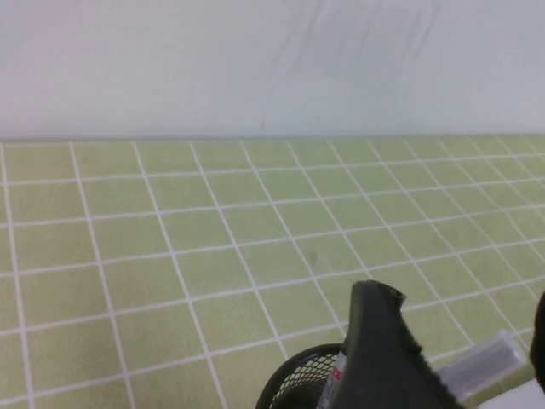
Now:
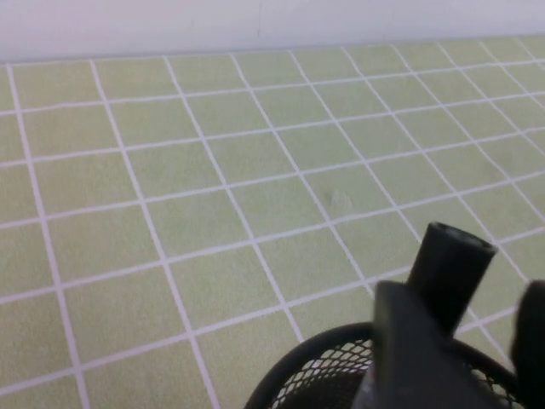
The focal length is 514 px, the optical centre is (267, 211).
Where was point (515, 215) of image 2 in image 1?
[457, 280]
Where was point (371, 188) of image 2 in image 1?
[347, 253]
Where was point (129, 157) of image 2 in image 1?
[163, 219]
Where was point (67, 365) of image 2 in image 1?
[118, 371]
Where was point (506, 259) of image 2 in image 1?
[448, 314]
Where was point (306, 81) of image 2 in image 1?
[299, 166]
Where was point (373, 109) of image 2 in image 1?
[350, 190]
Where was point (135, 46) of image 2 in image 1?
[167, 132]
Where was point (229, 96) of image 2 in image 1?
[239, 175]
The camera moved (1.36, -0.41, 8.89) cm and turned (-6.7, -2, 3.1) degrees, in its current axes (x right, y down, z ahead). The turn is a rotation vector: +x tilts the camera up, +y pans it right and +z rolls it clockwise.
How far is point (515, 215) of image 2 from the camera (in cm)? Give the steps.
Match in image 1: (457, 280)
Lens distortion: small
With the camera's turn undone = (457, 280) rotated by (6.7, 2, -3.1) degrees = (478, 209)
Parallax in x = 478 - 515 = -37 px
Pixels from centre = 478 - 267 = 211 px
Depth = (focal length * move right - pixels from centre * move ahead) / parallax = (514 * 1.36 - 211 * 8.89) / (-37) = (699.04 - 1875.79) / (-37) = -1176.75 / (-37) = 31.8 cm
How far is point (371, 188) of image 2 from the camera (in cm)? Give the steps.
Match in image 1: (347, 253)
Lens distortion: small
With the camera's turn undone = (347, 253) rotated by (6.7, 2, -3.1) degrees = (366, 188)
Parallax in x = 366 - 371 = -5 px, too small to triangulate
Depth ~ 31.6 cm
